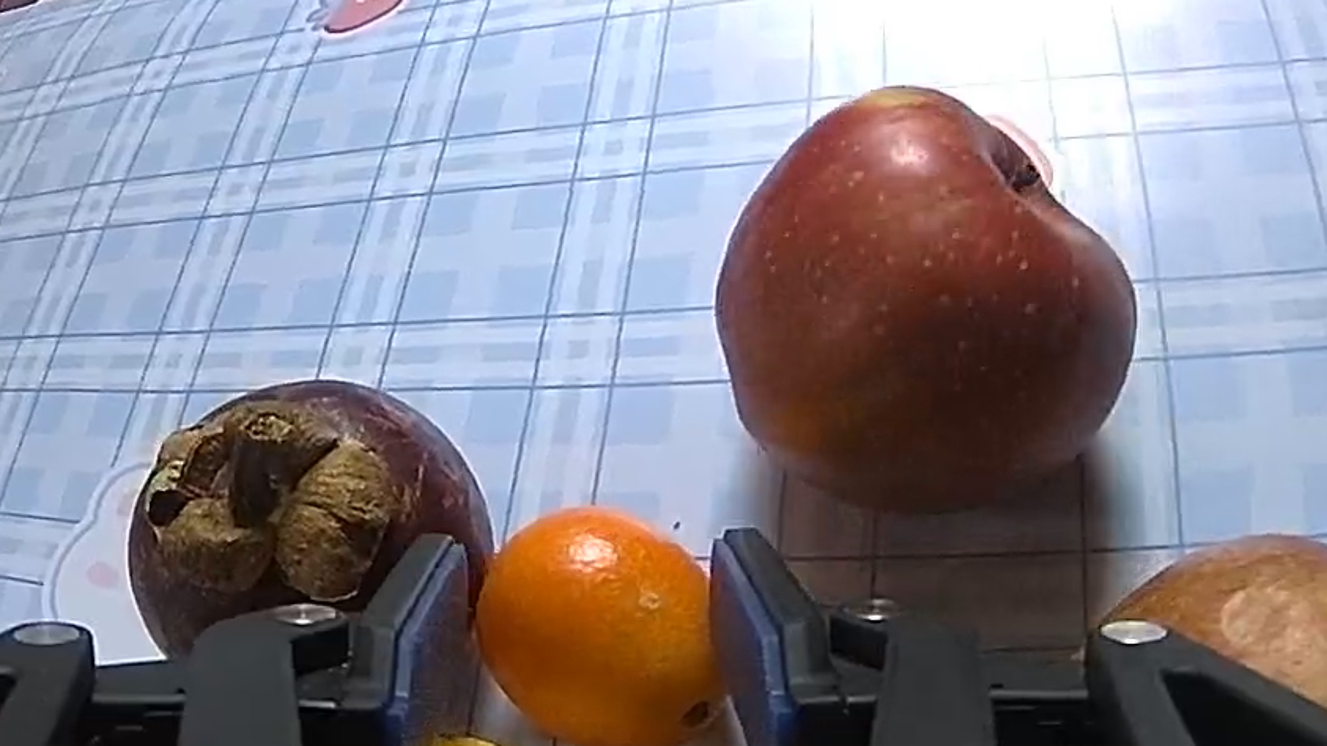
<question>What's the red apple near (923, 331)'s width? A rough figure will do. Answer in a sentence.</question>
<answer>A grasp on the red apple near (923, 331) requires a jaw opening of about 0.06 metres.</answer>
